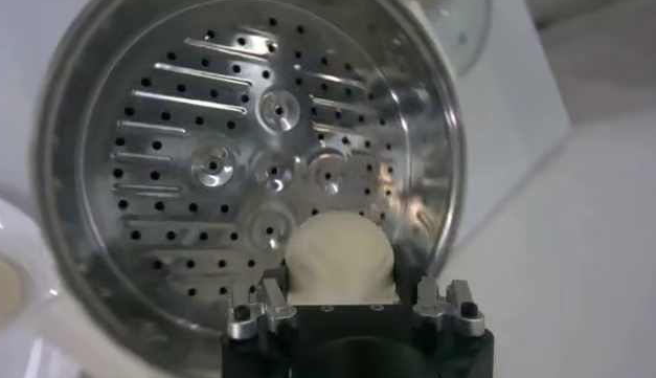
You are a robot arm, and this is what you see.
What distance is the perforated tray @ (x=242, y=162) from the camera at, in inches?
11.3 inches
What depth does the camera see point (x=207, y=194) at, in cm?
27.6 centimeters
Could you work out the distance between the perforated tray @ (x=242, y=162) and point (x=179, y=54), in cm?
9.4 centimeters
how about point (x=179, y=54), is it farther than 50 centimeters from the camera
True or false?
False
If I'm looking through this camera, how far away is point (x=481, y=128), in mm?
591 millimeters
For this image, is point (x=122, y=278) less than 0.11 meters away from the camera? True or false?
False
